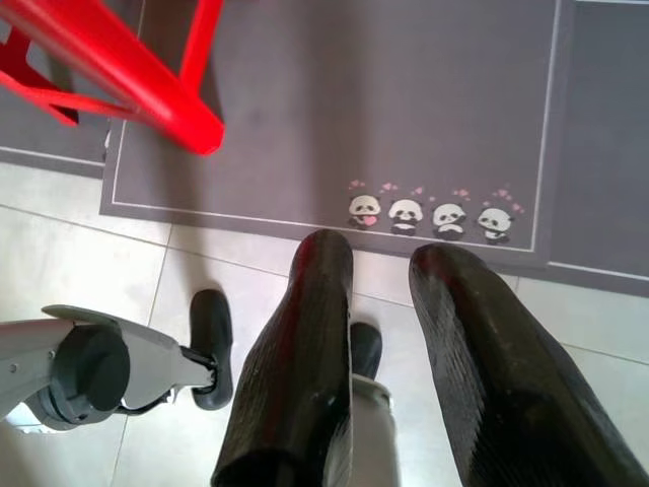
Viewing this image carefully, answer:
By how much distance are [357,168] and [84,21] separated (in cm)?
40.1

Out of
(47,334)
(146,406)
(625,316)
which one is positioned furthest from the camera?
(625,316)

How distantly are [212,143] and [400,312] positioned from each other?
1.354 ft

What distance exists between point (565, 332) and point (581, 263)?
104 mm

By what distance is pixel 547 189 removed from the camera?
2.020ft

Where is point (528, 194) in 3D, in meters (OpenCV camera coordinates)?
(0.307, -0.067, 0.619)

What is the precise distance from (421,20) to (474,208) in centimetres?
31.8

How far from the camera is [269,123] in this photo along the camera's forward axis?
2.276 feet

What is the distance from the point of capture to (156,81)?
531 mm

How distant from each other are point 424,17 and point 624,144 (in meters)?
0.361

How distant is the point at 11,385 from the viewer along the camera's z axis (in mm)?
296

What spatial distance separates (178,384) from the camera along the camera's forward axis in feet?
1.713

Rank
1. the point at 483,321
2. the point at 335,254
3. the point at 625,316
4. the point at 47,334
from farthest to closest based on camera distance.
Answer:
the point at 625,316 > the point at 47,334 > the point at 335,254 > the point at 483,321

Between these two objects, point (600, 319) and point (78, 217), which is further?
point (78, 217)

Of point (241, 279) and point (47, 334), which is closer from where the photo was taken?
point (47, 334)

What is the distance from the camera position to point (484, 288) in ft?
0.243

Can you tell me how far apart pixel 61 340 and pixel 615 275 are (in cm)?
69.2

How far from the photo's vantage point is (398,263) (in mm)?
647

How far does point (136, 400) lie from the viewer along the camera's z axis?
0.428 m

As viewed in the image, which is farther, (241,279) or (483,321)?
(241,279)

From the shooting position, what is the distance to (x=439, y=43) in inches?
25.91

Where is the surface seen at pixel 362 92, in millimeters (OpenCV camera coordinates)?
(61, -238, 671)

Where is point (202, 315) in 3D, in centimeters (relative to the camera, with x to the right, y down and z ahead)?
(-20.1, 12.4, 66.9)
